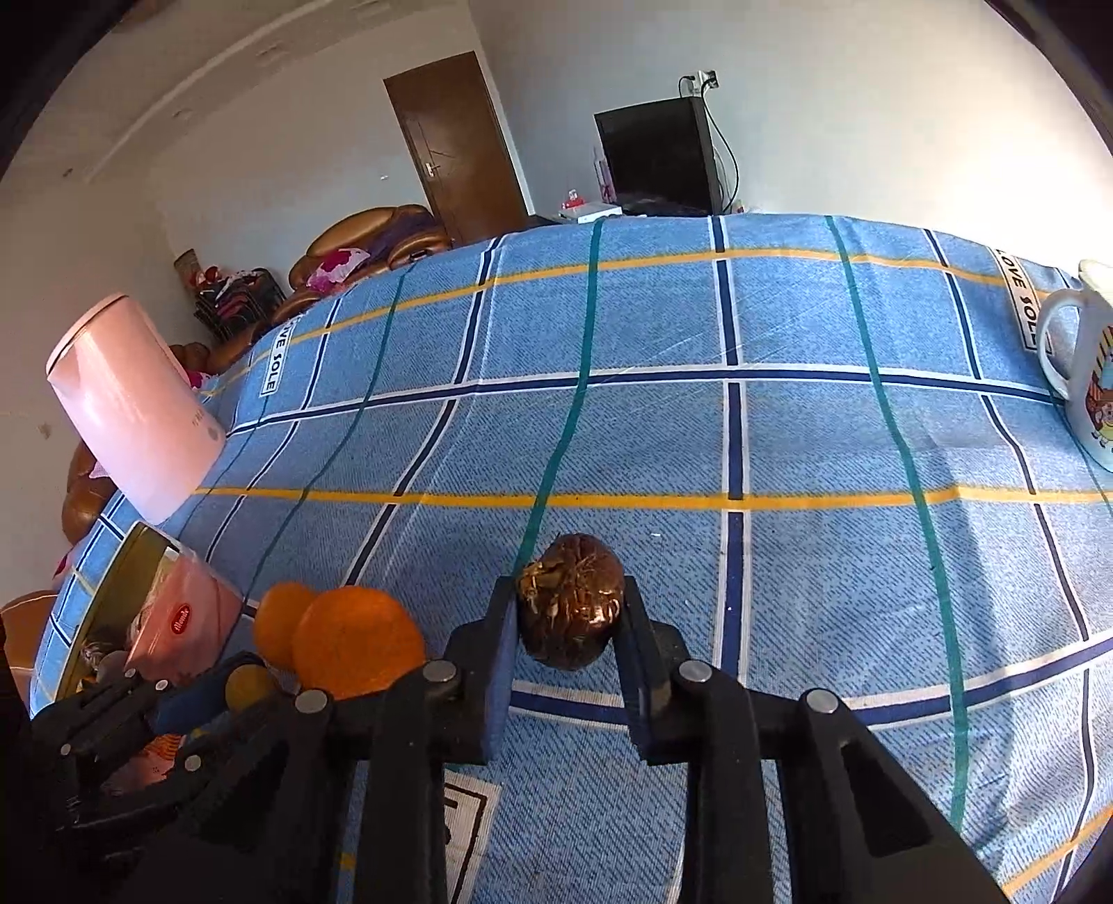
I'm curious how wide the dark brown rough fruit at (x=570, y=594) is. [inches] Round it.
1

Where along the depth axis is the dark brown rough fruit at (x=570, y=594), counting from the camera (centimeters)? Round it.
10

